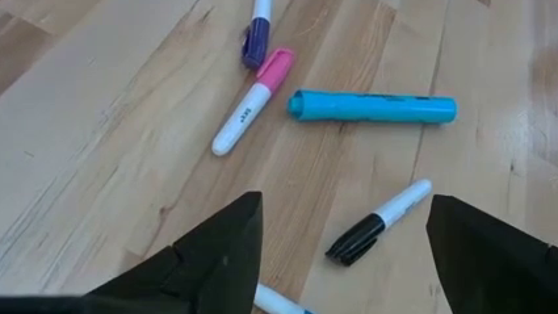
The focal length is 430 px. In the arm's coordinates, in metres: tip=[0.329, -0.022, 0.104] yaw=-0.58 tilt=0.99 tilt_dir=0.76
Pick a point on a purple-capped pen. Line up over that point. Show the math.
Purple-capped pen: at (256, 41)
Going straight down, the gripper lands at: (253, 311)
Offset right in the picture ≈ -0.014 m
Offset up in the picture ≈ 0.156 m
Picture right, in the arm's axes = (cos(yaw), sin(yaw)) = (cos(-0.58), sin(-0.58)) = (0.836, -0.548)
Picture up, in the arm's axes = (-sin(yaw), cos(yaw)) = (0.548, 0.836)
Move = offset right × picture right + offset up × picture up = -0.014 × (0.836, -0.548) + 0.156 × (0.548, 0.836) = (0.074, 0.138) m
New position = tip + move = (0.329, -0.022) + (0.074, 0.138) = (0.403, 0.116) m
Distance to move = √(0.074² + 0.138²) = 0.157 m
Already lined up (within 0.02 m)? 0.157 ≥ 0.02, so no
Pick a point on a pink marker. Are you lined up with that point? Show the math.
Pink marker: at (279, 62)
Going straight down, the gripper lands at: (253, 311)
Offset right in the picture ≈ 0.002 m
Offset up in the picture ≈ 0.143 m
Picture right, in the arm's axes = (cos(yaw), sin(yaw)) = (cos(-0.58), sin(-0.58)) = (0.836, -0.548)
Picture up, in the arm's axes = (-sin(yaw), cos(yaw)) = (0.548, 0.836)
Move = offset right × picture right + offset up × picture up = 0.002 × (0.836, -0.548) + 0.143 × (0.548, 0.836) = (0.080, 0.118) m
New position = tip + move = (0.329, -0.022) + (0.080, 0.118) = (0.409, 0.096) m
Distance to move = √(0.080² + 0.118²) = 0.143 m
Lined up (within 0.02 m)? 0.143 ≥ 0.02, so no
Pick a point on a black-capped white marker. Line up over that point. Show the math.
Black-capped white marker: at (357, 239)
Going straight down, the gripper lands at: (253, 311)
Offset right in the picture ≈ 0.052 m
Offset up in the picture ≈ 0.038 m
Picture right, in the arm's axes = (cos(yaw), sin(yaw)) = (cos(-0.58), sin(-0.58)) = (0.836, -0.548)
Picture up, in the arm's axes = (-sin(yaw), cos(yaw)) = (0.548, 0.836)
Move = offset right × picture right + offset up × picture up = 0.052 × (0.836, -0.548) + 0.038 × (0.548, 0.836) = (0.064, 0.003) m
New position = tip + move = (0.329, -0.022) + (0.064, 0.003) = (0.393, -0.019) m
Distance to move = √(0.064² + 0.003²) = 0.064 m
Already lined up (within 0.02 m)? 0.064 ≥ 0.02, so no
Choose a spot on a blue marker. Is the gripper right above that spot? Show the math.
Blue marker: at (314, 104)
Going straight down, the gripper lands at: (253, 311)
Offset right in the picture ≈ 0.024 m
Offset up in the picture ≈ 0.114 m
Picture right, in the arm's axes = (cos(yaw), sin(yaw)) = (cos(-0.58), sin(-0.58)) = (0.836, -0.548)
Picture up, in the arm's axes = (-sin(yaw), cos(yaw)) = (0.548, 0.836)
Move = offset right × picture right + offset up × picture up = 0.024 × (0.836, -0.548) + 0.114 × (0.548, 0.836) = (0.083, 0.082) m
New position = tip + move = (0.329, -0.022) + (0.083, 0.082) = (0.412, 0.060) m
Distance to move = √(0.083² + 0.082²) = 0.117 m
Lined up (within 0.02 m)? 0.117 ≥ 0.02, so no
